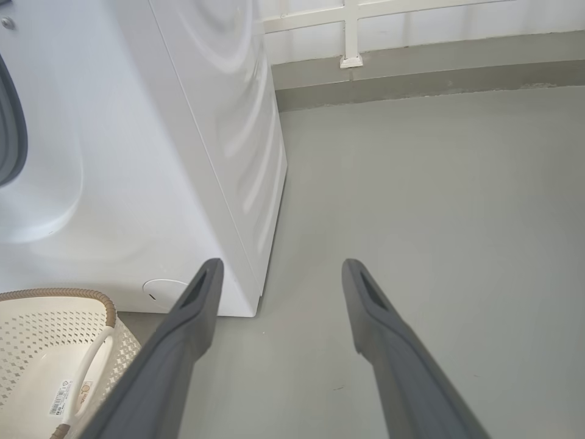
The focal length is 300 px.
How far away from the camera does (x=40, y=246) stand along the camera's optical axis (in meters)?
0.371

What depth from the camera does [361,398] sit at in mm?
379

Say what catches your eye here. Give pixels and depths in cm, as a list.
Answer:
- low grey ledge [461, 60]: 89.1 cm

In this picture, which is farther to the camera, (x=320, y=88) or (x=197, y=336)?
(x=320, y=88)

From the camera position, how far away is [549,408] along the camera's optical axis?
1.127ft

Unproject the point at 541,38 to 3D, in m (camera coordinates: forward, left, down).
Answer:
(0.925, -0.763, -0.554)

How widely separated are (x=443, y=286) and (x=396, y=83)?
2.139ft

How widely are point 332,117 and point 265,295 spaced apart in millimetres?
617

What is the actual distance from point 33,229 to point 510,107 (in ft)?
3.466

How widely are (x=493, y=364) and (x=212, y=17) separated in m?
0.529

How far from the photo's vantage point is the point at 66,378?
1.458 ft

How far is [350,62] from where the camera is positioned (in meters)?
0.929

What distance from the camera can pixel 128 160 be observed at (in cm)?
25.3

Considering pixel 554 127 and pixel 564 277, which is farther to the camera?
pixel 554 127

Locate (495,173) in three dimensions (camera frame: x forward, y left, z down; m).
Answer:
(0.635, -0.415, -0.095)

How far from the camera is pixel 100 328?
17.81 inches

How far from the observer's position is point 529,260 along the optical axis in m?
0.483
